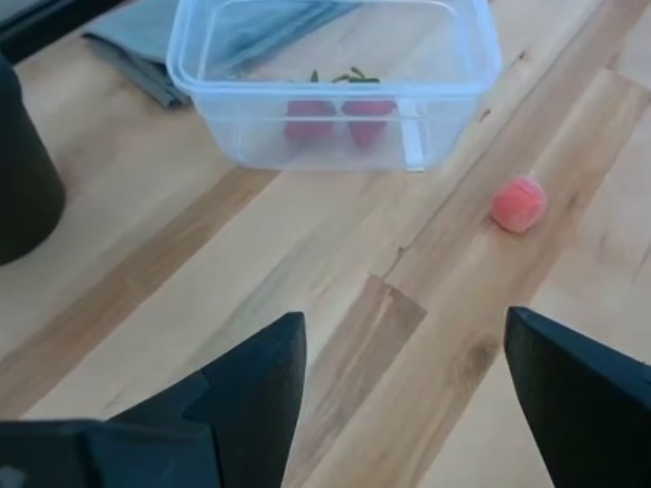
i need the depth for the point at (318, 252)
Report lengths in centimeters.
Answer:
approximately 28.1 cm
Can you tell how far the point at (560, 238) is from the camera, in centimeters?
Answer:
approximately 28.0 cm
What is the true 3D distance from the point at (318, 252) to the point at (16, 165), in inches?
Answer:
approximately 6.4 in
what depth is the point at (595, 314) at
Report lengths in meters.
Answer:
approximately 0.255 m
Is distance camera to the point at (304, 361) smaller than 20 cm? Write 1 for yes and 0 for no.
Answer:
1
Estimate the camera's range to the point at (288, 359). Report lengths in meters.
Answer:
approximately 0.088 m
